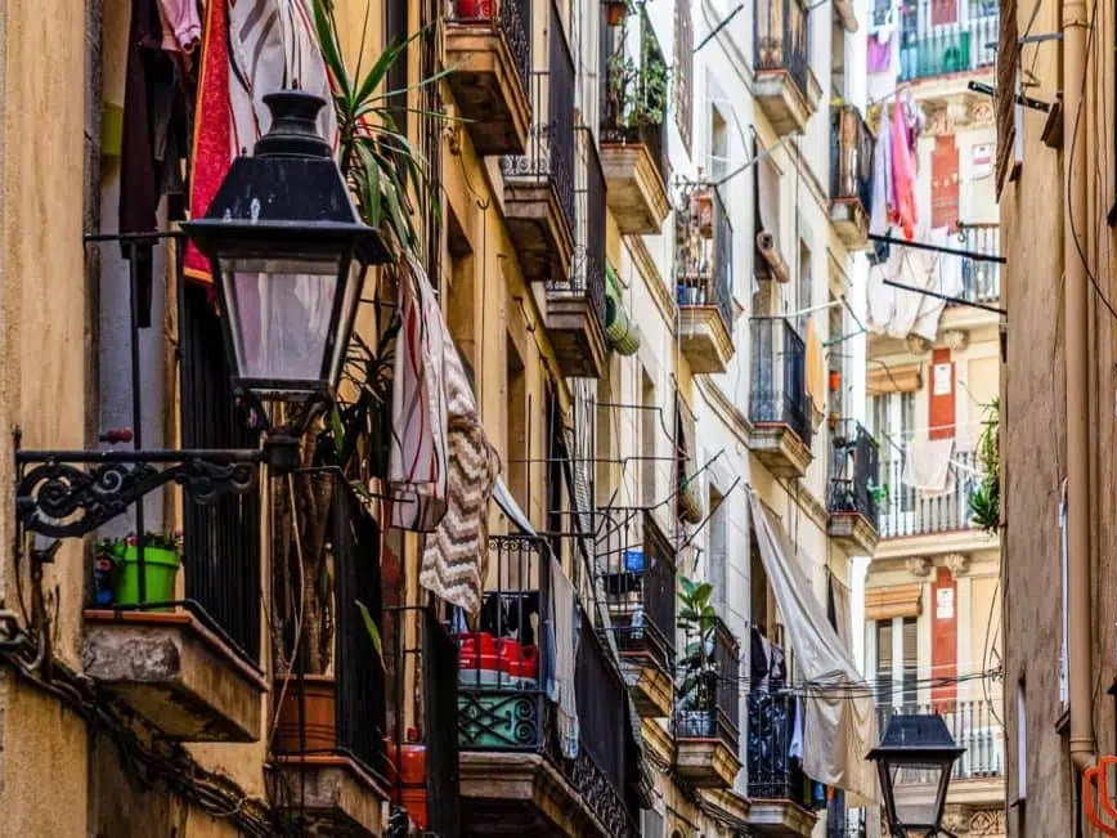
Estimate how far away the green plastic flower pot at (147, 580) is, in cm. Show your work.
Opposite edges: (115, 576), (177, 576)
Physical size ~ 18.0 cm
Apparent size = 177 - 115 = 62 px
Focal length ~ 3100 px
Depth = focal length * physical size / apparent size = 3100 * 18.0 / 62 = 900.0 cm
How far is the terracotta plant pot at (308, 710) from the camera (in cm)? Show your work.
Opposite edges: (304, 677), (304, 753)
Physical size ~ 30.3 cm
Apparent size = 753 - 677 = 76 px
Depth = focal length * physical size / apparent size = 3100 * 30.3 / 76 = 1235.9 cm
